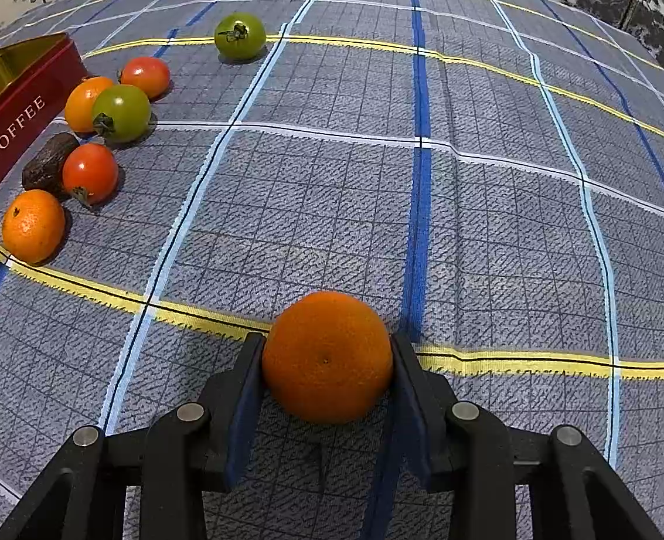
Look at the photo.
1. What's the depth of the orange fruit at (82, 101) in this frame?
16.6 cm
2. How far does the lone green tomato at (240, 34) lie from the point of view of this shot?
19.7 cm
3. I'd like the distance from the camera to the red tomato at (91, 173).
14.3 cm
4. Tell me how far into the scene the spot at pixel (66, 318) sits, measured from the camera.
13.0 cm
5. Kindly provide the distance between the orange fruit at (82, 101) and the red tomato at (91, 173).
7.3 cm
